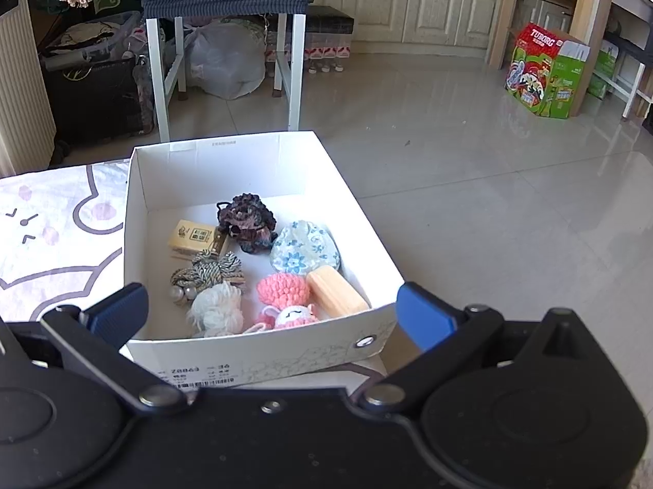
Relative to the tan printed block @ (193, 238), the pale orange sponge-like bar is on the right in the image.
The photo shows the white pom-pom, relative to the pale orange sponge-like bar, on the left.
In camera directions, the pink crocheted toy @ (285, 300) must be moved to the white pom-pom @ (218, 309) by 0.073 metres to the left, 0.007 metres down and 0.019 metres back.
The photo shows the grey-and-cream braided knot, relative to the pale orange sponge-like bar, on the left.
